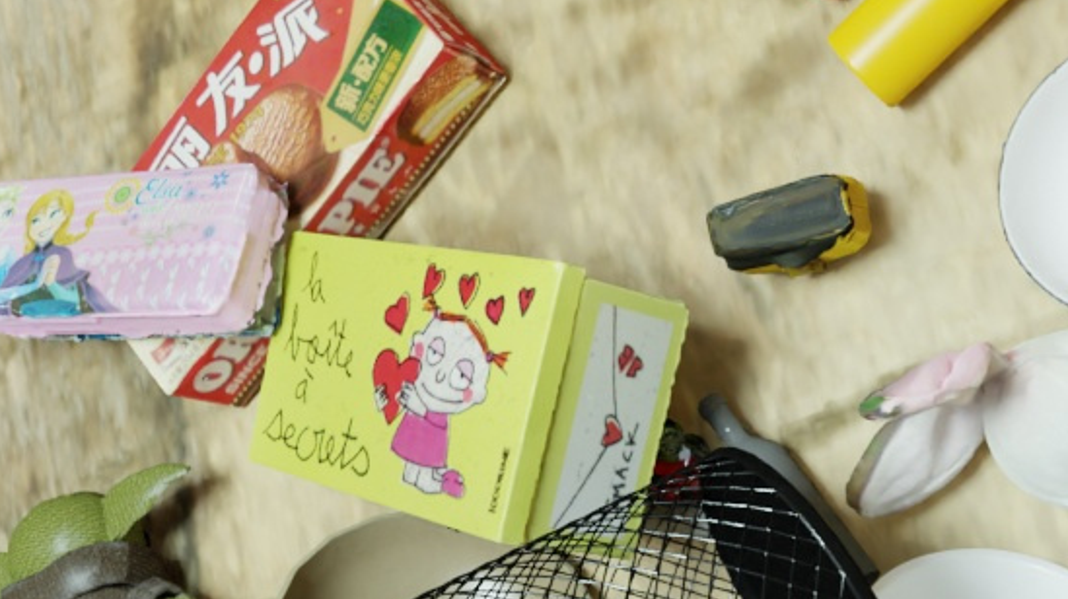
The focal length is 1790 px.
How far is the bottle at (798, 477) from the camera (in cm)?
79.9
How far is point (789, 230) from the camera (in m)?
0.766
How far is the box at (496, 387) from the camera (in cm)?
81.7
